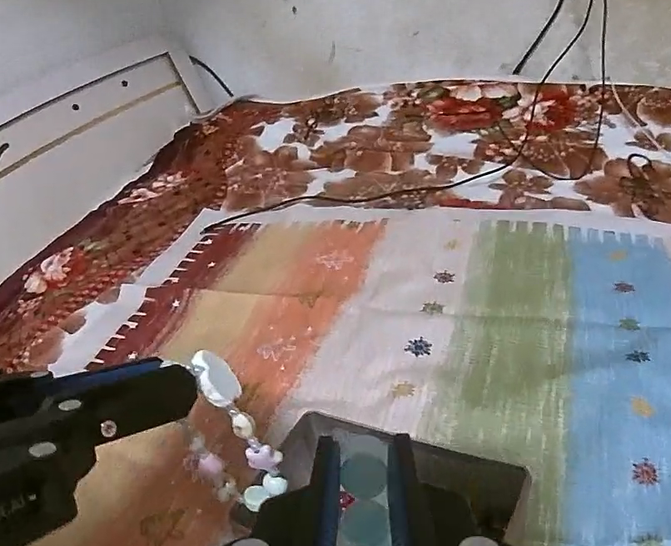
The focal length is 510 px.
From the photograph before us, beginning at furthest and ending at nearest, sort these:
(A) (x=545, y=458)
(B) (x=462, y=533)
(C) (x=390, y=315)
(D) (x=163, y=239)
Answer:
(D) (x=163, y=239), (C) (x=390, y=315), (A) (x=545, y=458), (B) (x=462, y=533)

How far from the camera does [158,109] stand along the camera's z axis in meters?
1.112

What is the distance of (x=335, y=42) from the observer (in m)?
1.043

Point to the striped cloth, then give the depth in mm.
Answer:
(658,392), 335 mm

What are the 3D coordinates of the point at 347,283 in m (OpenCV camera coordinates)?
(0.013, 0.012, 0.553)

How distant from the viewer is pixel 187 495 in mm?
344

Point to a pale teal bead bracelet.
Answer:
[371, 542]

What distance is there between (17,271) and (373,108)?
2.400 ft

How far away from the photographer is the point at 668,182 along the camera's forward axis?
0.630 m

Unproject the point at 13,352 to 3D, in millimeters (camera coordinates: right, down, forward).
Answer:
(-413, 88, 555)

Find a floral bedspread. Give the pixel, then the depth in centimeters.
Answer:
(534, 142), 78.1 centimeters

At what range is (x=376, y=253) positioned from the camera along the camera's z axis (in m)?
0.596

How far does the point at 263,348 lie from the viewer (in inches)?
18.96

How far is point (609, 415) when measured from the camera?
330 mm

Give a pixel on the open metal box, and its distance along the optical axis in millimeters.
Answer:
(459, 467), 268 millimeters

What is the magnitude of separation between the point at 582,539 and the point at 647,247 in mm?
381

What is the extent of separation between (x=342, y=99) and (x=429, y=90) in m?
0.186

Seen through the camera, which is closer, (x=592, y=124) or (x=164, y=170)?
(x=592, y=124)

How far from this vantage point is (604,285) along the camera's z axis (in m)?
0.469

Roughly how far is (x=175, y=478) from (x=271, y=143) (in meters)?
0.709

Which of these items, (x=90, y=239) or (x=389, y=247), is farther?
(x=90, y=239)
